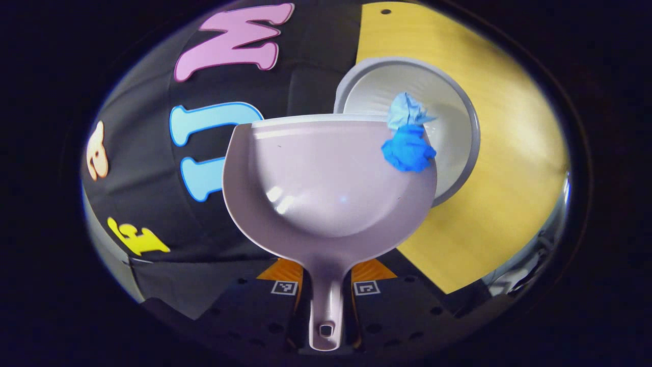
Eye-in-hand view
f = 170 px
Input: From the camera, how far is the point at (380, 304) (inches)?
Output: 2
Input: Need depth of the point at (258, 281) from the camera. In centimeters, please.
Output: 7
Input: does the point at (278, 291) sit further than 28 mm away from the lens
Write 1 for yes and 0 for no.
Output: 1
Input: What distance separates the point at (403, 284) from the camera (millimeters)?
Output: 66
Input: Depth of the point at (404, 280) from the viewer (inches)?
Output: 3
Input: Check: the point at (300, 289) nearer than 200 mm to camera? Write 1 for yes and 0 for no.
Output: 1
